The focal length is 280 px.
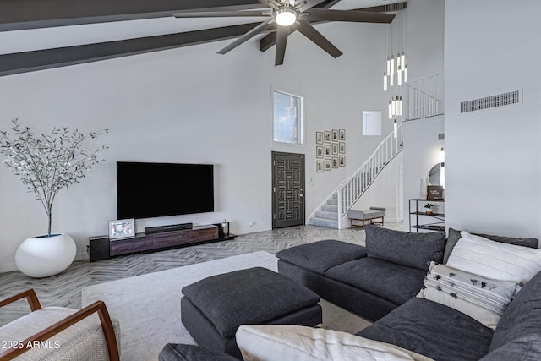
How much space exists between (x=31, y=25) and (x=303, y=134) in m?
6.34

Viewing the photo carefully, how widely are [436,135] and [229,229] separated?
15.4ft

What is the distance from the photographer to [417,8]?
839 cm

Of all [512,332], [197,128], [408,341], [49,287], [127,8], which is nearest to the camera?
[512,332]

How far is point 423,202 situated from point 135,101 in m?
5.99

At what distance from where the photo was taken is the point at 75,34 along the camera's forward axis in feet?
11.4

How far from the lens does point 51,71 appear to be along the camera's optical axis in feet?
13.9

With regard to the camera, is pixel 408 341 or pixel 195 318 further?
pixel 195 318

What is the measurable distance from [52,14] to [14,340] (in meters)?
2.52

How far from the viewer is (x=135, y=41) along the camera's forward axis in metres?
4.24

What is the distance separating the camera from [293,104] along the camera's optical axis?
7.96 metres

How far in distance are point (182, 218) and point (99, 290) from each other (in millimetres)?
2516

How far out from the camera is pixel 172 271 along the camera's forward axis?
4.05 meters

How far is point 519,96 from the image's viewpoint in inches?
120

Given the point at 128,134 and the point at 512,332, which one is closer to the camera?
the point at 512,332

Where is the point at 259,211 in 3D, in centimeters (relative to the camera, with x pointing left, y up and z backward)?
(26, -78, -705)

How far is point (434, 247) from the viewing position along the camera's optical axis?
2.55 metres

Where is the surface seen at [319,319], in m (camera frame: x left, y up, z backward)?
(-0.37, -1.07, -2.17)

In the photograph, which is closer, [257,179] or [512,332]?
[512,332]

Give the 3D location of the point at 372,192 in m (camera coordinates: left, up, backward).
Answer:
(-3.14, -0.36, -8.70)

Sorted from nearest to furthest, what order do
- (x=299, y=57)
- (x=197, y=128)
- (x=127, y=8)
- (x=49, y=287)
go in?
(x=127, y=8) → (x=49, y=287) → (x=197, y=128) → (x=299, y=57)

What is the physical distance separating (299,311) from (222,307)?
572 millimetres

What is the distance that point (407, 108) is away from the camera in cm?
641
